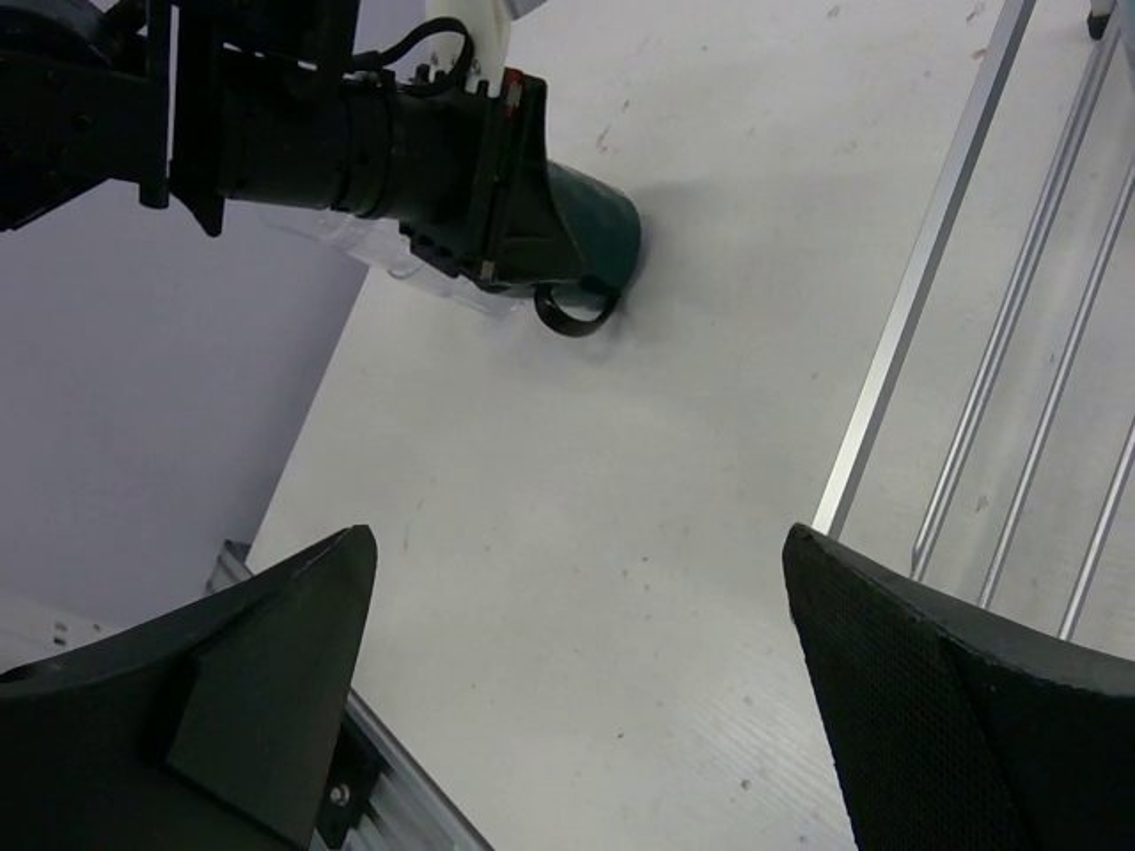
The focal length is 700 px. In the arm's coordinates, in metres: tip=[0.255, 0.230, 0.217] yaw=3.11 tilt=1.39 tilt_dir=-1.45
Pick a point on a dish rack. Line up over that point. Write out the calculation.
Dish rack: at (1022, 451)
Going straight down, the gripper lands at: (909, 643)
Gap right in the picture ≈ 0.059 m
Gap up in the picture ≈ 0.070 m
Picture right, in the arm's axes = (cos(yaw), sin(yaw)) = (cos(3.11), sin(3.11)) = (-1.000, 0.032)
Picture up, in the arm's axes = (-sin(yaw), cos(yaw)) = (-0.032, -1.000)
Move = gap right · picture right + gap up · picture up = 0.059 · (-1.000, 0.032) + 0.070 · (-0.032, -1.000) = (-0.061, -0.068) m
New position = tip + move = (0.255, 0.230) + (-0.061, -0.068) = (0.194, 0.162) m
Distance to move = √((-0.061)² + (-0.068)²) = 0.091 m
Lined up before moving (within 0.02 m)? 0.091 ≥ 0.02, so no
